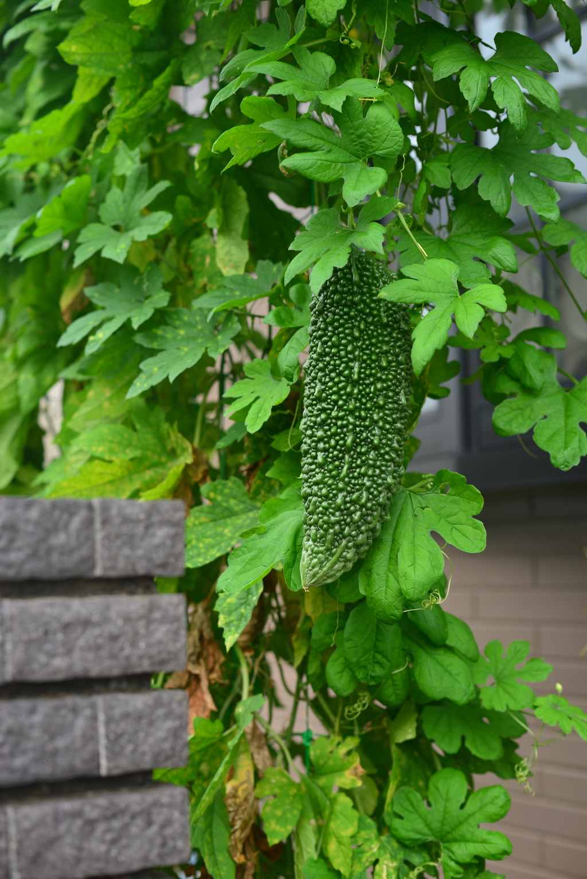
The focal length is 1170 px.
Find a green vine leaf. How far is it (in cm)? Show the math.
Pixel: (415, 542)
Endpoints: (369, 606), (466, 481)
Size in pixels = √((466 − 369)² + (606 − 481)²) = 158 px
Real size ≈ 12.3 cm
Depth = focal length × real size ÷ size in pixels = 1170 × 12.3 ÷ 158 = 91.1 cm
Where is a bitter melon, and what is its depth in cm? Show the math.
Pixel: (351, 417)
Endpoints: (332, 580), (367, 253)
Size in pixels = √((367 − 332)² + (580 − 253)²) = 329 px
Real size ≈ 24.9 cm
Depth = focal length × real size ÷ size in pixels = 1170 × 24.9 ÷ 329 = 88.6 cm
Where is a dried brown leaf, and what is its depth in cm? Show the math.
Pixel: (241, 801)
Endpoints: (237, 863), (244, 737)
Size in pixels = √((244 − 237)² + (863 − 737)²) = 126 px
Real size ≈ 11.7 cm
Depth = focal length × real size ÷ size in pixels = 1170 × 11.7 ÷ 126 = 108.6 cm
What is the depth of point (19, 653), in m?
0.711
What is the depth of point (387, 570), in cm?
90.3
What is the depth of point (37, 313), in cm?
152.2
